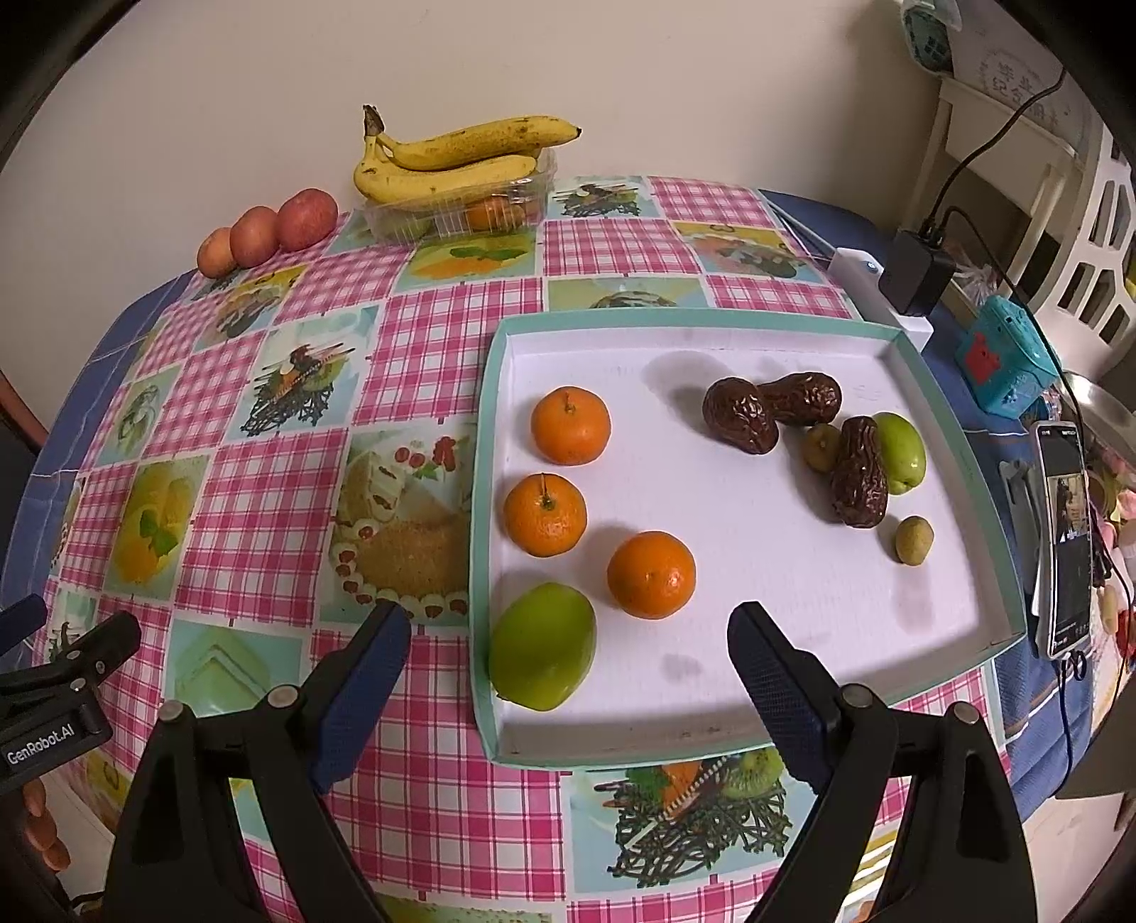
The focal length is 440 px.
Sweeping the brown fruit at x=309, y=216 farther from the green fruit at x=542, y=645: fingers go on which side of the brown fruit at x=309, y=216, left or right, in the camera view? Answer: right
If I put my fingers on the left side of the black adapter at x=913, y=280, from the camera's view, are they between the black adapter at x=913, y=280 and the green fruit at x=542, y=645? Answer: yes
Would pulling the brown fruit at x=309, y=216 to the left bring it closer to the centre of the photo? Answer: no
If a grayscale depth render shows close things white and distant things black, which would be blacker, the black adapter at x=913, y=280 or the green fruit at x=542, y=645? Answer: the black adapter
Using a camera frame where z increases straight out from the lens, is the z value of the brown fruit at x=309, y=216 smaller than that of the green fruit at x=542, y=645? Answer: no
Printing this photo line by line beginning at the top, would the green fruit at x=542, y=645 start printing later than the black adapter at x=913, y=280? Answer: yes
